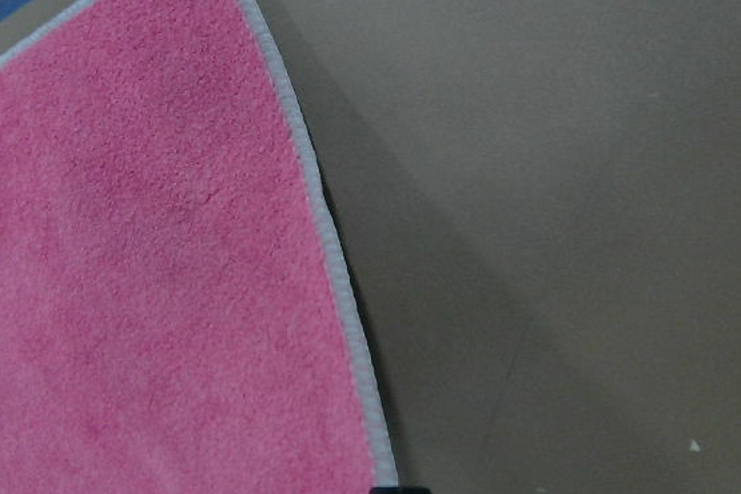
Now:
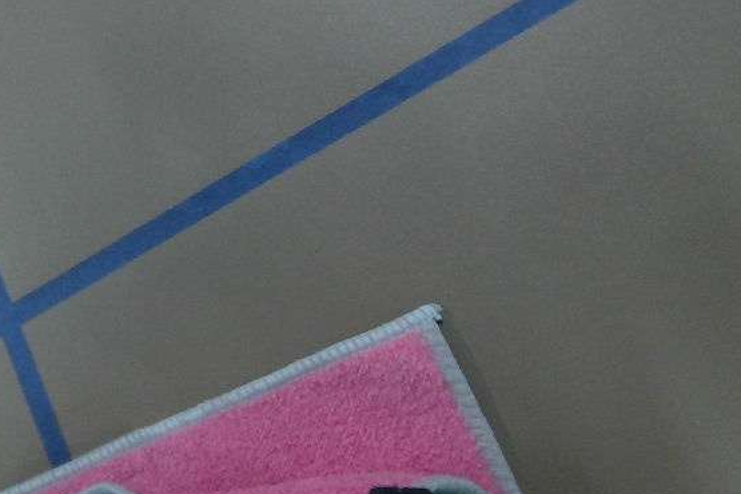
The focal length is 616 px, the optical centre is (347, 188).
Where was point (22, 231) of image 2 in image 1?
out of view
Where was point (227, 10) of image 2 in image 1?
out of view
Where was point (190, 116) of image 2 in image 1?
out of view
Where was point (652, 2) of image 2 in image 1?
out of view
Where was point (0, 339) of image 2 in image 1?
out of view
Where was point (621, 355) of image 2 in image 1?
[472, 21]
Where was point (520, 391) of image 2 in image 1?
[384, 61]
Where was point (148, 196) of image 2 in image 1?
out of view
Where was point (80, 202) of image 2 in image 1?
out of view
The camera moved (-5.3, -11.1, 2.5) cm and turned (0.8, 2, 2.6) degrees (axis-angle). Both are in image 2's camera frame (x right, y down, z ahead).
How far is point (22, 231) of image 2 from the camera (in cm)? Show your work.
Match in image 1: out of view, so can't triangulate
Estimated depth ≈ 25.5 cm
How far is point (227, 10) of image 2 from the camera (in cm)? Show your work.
Match in image 1: out of view, so can't triangulate
Estimated depth ≈ 23.9 cm
